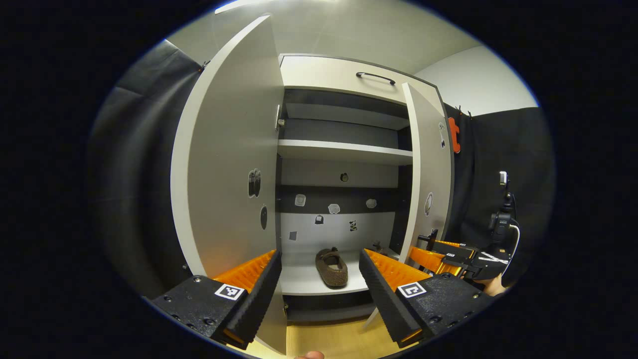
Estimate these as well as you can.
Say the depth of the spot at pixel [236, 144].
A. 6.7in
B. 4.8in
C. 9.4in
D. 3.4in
B. 4.8in
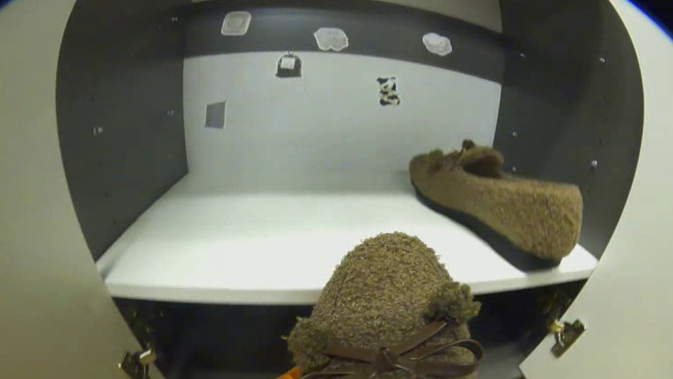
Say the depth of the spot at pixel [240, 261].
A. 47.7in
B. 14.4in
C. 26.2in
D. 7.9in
D. 7.9in
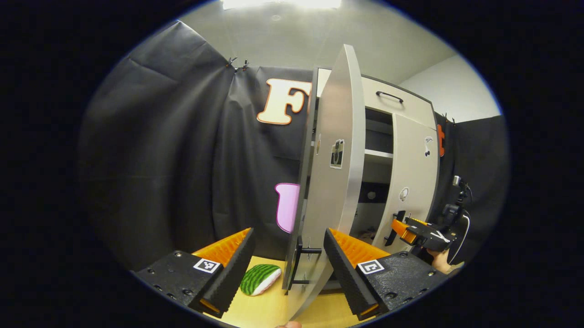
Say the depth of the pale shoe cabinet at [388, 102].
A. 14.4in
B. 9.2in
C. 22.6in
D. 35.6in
A. 14.4in
